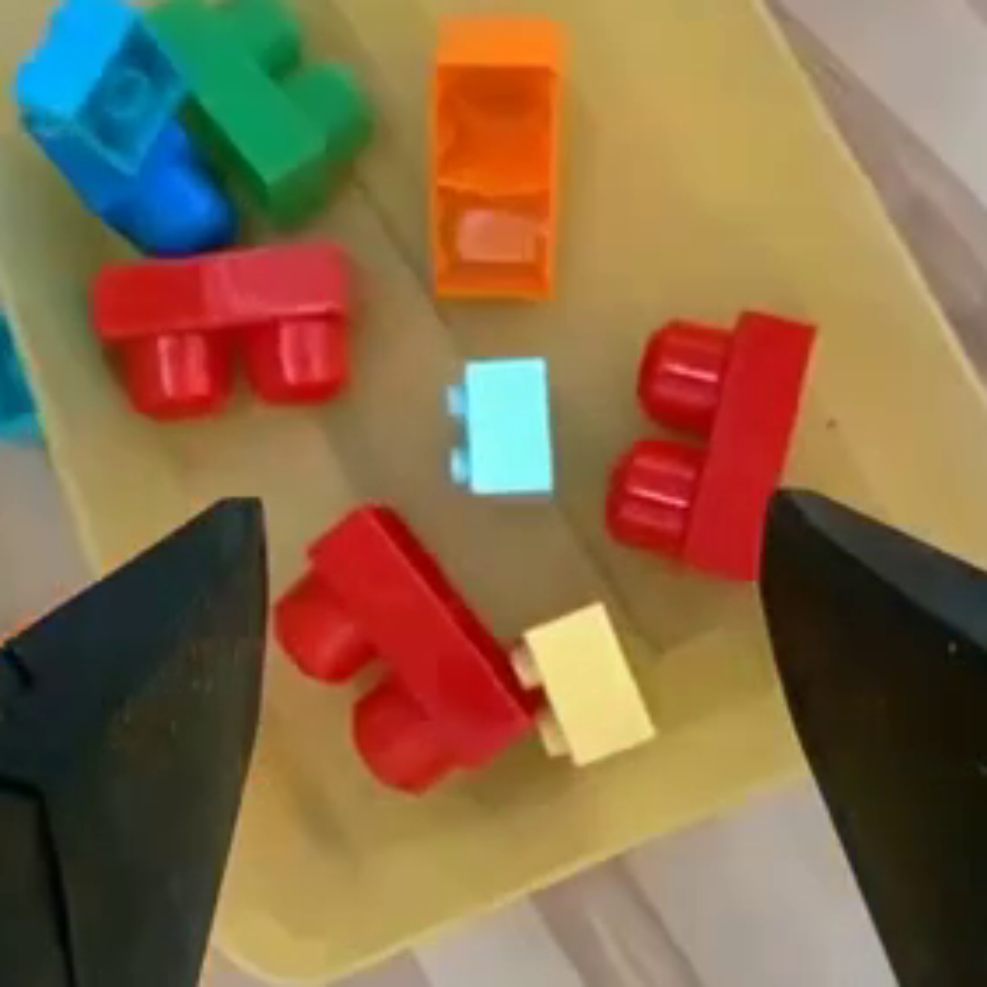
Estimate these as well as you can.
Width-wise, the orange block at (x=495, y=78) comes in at 0.03 metres.
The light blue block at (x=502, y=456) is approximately 0.02 metres in width.
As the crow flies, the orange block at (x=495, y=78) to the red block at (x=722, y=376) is 0.09 metres.
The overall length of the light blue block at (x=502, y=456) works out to 0.03 metres.
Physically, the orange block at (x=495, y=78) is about 0.07 metres in length.
